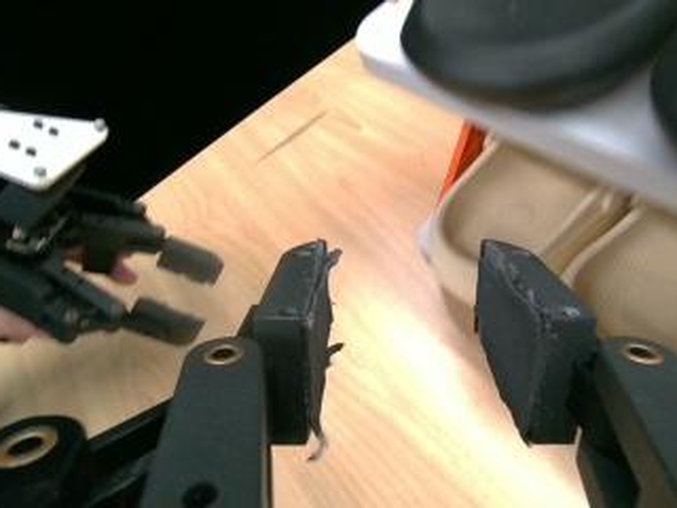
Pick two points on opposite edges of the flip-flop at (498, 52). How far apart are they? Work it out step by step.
True size ≈ 8.3 cm
Edge pixels: (405, 52), (654, 52)
Size in the image = 654 − 405 = 249 px
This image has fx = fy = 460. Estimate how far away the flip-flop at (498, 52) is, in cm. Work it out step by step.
Distance = focal length × true size / size in the image = 460 × 8.3 / 249 = 15.3 cm
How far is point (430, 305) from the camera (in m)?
0.315
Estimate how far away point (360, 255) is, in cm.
35.5
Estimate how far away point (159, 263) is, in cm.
31.2
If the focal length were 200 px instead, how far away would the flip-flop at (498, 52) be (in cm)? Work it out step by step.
Distance = focal length × true size / size in the image = 200 × 8.3 / 249 = 6.7 cm
